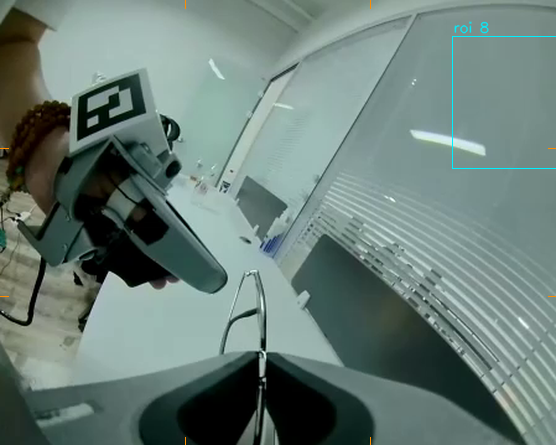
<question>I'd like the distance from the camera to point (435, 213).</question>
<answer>44.2 cm.</answer>
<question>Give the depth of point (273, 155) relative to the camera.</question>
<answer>130.9 cm.</answer>
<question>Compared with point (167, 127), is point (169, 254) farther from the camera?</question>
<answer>No.</answer>
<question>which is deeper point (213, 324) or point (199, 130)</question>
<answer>Point (199, 130).</answer>
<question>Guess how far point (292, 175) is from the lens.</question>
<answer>103.5 cm.</answer>
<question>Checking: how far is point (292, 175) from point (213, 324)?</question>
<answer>84.9 cm.</answer>
